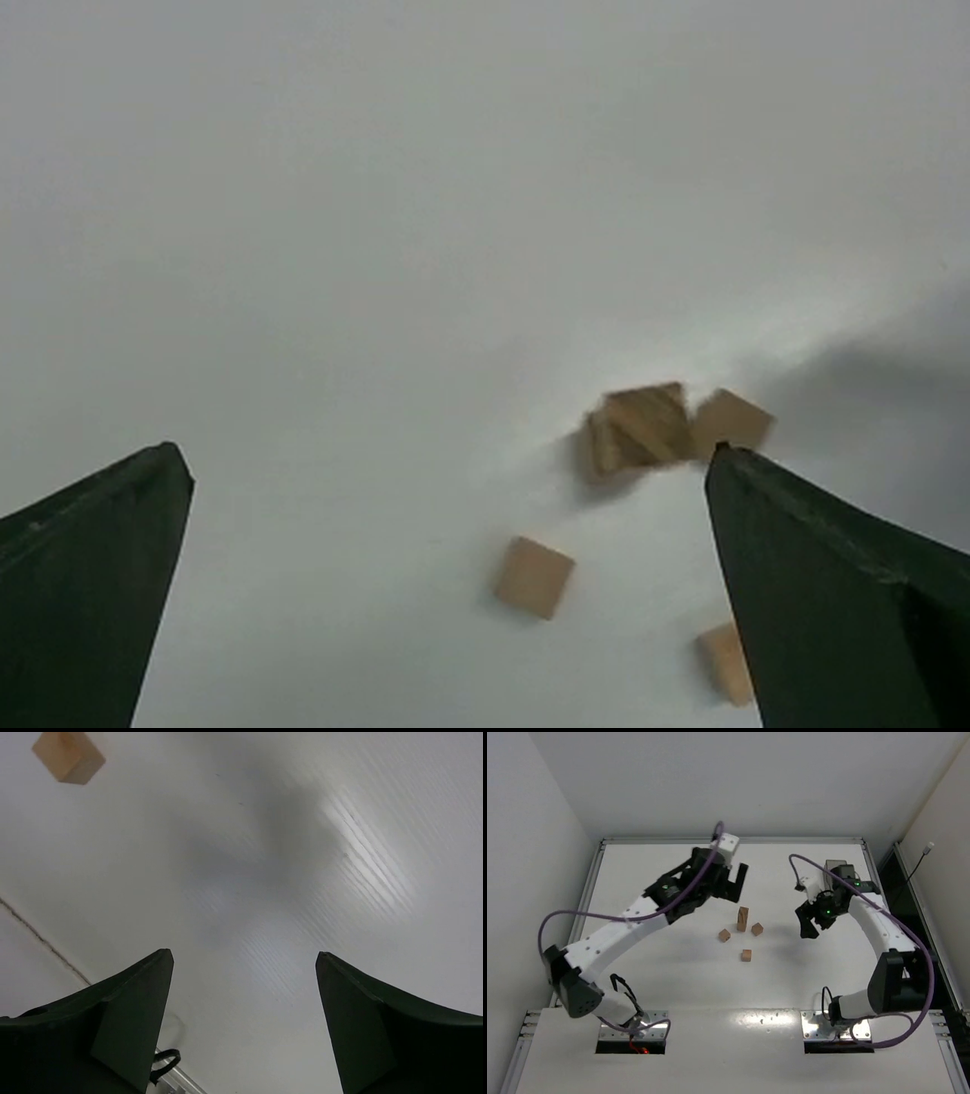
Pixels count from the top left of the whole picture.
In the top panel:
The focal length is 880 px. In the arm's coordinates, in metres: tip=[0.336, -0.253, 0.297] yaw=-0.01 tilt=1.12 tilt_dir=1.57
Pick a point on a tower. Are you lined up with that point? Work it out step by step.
Tower: pixel (642, 424)
Spot straight below the gripper: (482, 536)
Error right in the image ≈ 0.067 m
Error up in the image ≈ 0.039 m
Image right, in the arm's axes = (cos(yaw), sin(yaw)) = (cos(-0.01), sin(-0.01)) = (1.000, -0.010)
Image up, in the arm's axes = (-sin(yaw), cos(yaw)) = (0.010, 1.000)
Move = error right · image right + error up · image up = 0.067 · (1.000, -0.010) + 0.039 · (0.010, 1.000) = (0.067, 0.038) m
Goal = tip + move = (0.336, -0.253) + (0.067, 0.038) = (0.403, -0.215) m
Length of the move = √(0.067² + 0.038²) = 0.077 m
Lined up (within 0.02 m)? 0.077 ≥ 0.02, so no
